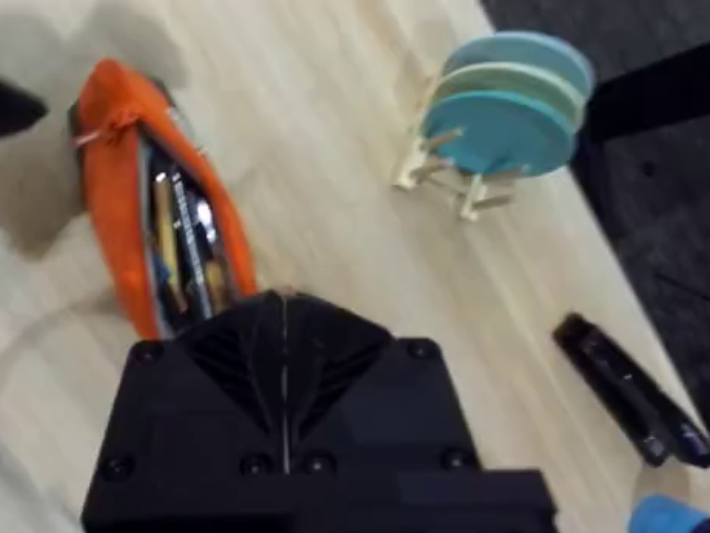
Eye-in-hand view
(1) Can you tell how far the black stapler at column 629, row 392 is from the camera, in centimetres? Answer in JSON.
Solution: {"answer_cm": 52.1}
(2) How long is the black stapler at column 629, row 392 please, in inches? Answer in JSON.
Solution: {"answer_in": 6.8}
